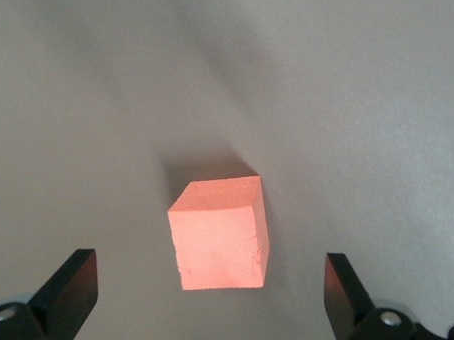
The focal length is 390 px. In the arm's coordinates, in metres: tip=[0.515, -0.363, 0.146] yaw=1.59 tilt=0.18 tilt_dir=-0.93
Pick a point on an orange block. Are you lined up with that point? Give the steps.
Orange block: at (218, 234)
Going straight down, the gripper lands at: (251, 169)
Offset right in the image ≈ -0.017 m
Offset up in the image ≈ -0.029 m
Image right, in the arm's axes = (cos(yaw), sin(yaw)) = (cos(1.59), sin(1.59)) = (-0.019, 1.000)
Image up, in the arm's axes = (-sin(yaw), cos(yaw)) = (-1.000, -0.019)
Move = offset right × image right + offset up × image up = -0.017 × (-0.019, 1.000) + (-0.029) × (-1.000, -0.019) = (0.029, -0.016) m
New position = tip + move = (0.515, -0.363) + (0.029, -0.016) = (0.544, -0.379) m
Length of the move = √(0.029² + (-0.016)²) = 0.033 m
Lined up (within 0.02 m)? 0.033 ≥ 0.02, so no
